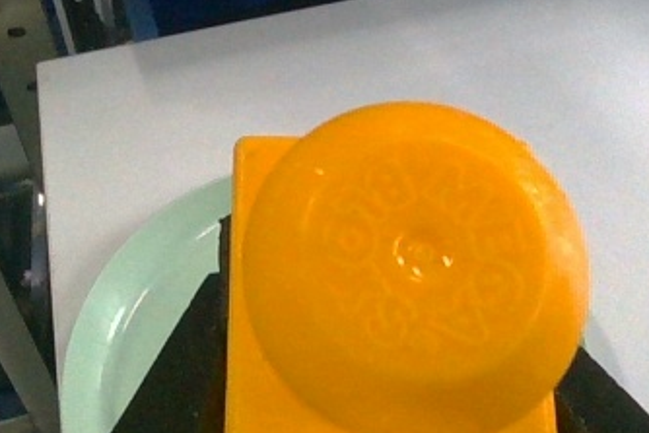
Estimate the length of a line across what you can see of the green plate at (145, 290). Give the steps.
True size: about 11.5 cm
Edges: (62, 418), (218, 181)
Size in pixels = sqrt((218 - 62)^2 + (418 - 181)^2) = 284 px
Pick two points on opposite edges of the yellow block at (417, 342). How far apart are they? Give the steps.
True size: about 3.0 cm
Edges: (230, 337), (574, 348)
Size in pixels = sqrt((574 - 230)^2 + (348 - 337)^2) = 344 px
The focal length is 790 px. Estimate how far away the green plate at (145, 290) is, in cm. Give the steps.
Depth = focal length * true size / size in pixels = 790 * 11.5 / 284 = 32.0 cm
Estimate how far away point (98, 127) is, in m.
0.41
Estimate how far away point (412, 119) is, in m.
0.07
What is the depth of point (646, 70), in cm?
42.1
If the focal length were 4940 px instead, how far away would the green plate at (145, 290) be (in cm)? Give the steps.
Depth = focal length * true size / size in pixels = 4940 * 11.5 / 284 = 200.0 cm
